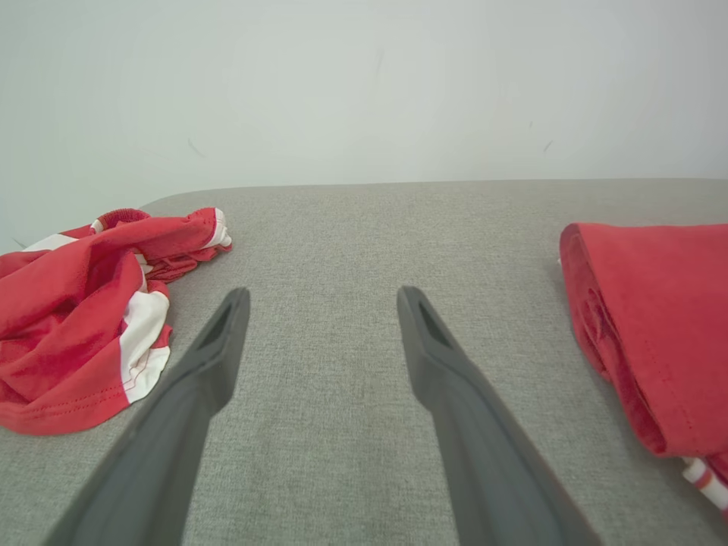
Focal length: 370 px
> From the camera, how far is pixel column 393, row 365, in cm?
I'd say 21.8 centimetres.
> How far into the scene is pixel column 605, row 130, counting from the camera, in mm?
That's 603 millimetres.
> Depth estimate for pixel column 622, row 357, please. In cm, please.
It's roughly 20.2 centimetres from the lens.
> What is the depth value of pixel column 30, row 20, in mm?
About 495 millimetres.
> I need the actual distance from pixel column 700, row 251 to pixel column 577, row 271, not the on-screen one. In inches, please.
About 2.7 inches apart.
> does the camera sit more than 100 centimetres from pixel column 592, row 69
no
